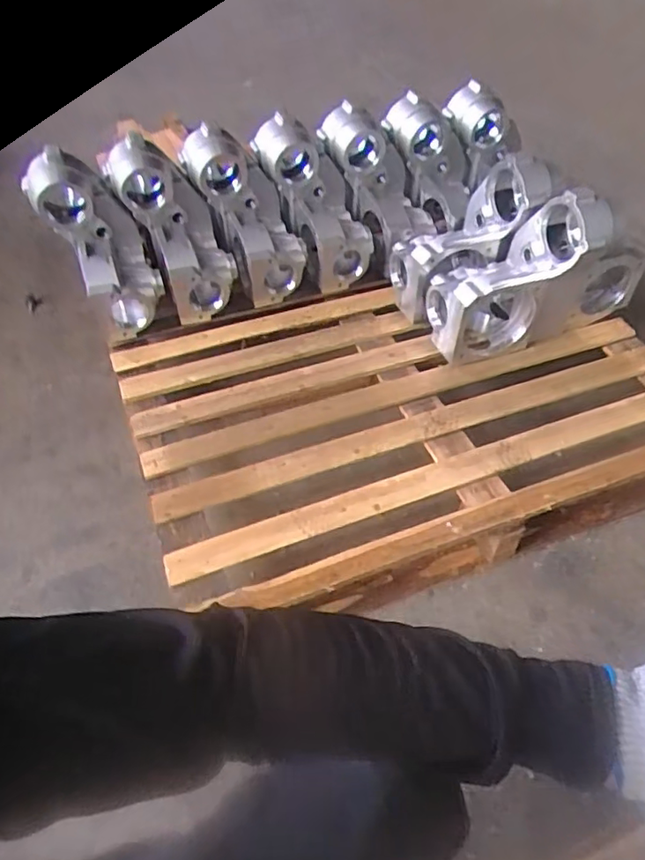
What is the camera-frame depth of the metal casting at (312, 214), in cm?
139.7
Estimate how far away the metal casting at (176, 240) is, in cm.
130.5
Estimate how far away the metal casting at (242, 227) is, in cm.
135.8
